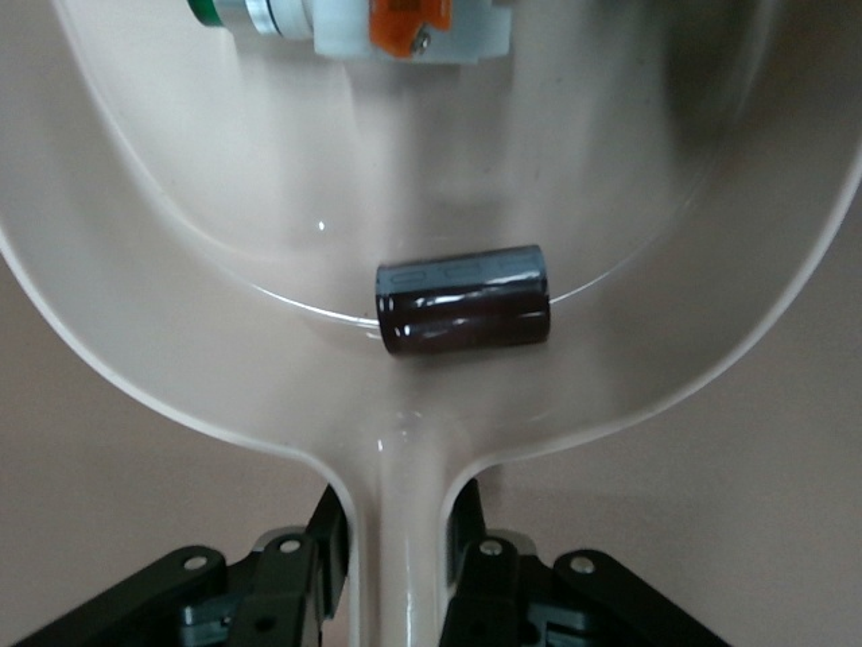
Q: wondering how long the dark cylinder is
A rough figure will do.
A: roughly 6 cm
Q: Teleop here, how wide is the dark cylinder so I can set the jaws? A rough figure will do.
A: roughly 3 cm
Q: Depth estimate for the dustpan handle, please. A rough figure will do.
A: roughly 14 cm
